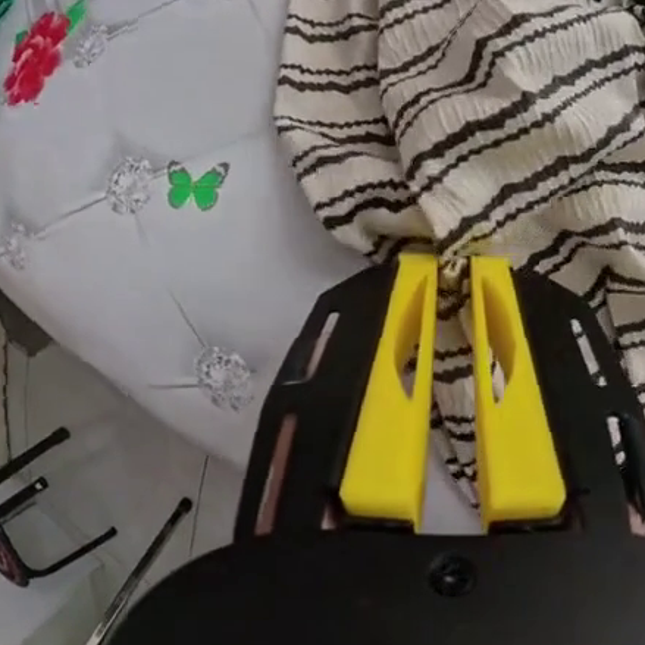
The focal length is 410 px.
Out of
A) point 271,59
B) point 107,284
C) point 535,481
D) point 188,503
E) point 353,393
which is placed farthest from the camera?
point 188,503

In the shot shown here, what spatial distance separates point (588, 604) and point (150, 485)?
1.494 metres

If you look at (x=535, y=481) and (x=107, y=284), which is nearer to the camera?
(x=535, y=481)

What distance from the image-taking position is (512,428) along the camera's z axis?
0.070m

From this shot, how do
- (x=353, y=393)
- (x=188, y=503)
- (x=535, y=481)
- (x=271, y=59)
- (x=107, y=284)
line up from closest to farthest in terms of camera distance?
(x=535, y=481) → (x=353, y=393) → (x=271, y=59) → (x=107, y=284) → (x=188, y=503)

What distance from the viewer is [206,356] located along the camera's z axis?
0.216 metres

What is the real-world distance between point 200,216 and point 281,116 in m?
0.064

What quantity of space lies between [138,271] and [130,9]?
169 millimetres

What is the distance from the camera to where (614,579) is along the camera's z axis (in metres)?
0.041

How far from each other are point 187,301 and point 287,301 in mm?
56

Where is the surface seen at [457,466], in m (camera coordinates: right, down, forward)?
(0.058, 0.068, 0.178)

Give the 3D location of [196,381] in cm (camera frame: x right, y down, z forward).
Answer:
(-6.8, 3.1, 22.1)

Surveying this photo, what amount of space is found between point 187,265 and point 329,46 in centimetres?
13.1

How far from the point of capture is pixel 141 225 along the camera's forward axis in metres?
0.219

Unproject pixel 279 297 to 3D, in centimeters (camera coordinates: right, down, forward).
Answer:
(-2.0, -1.2, 20.0)

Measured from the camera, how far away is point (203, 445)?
0.765 ft

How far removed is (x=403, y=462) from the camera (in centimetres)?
7.1

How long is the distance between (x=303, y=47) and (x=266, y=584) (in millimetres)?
215

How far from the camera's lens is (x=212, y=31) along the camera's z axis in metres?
0.197

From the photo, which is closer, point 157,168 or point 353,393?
point 353,393

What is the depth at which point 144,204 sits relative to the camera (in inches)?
8.55

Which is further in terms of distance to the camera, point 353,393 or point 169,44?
point 169,44

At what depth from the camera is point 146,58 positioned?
21.2cm
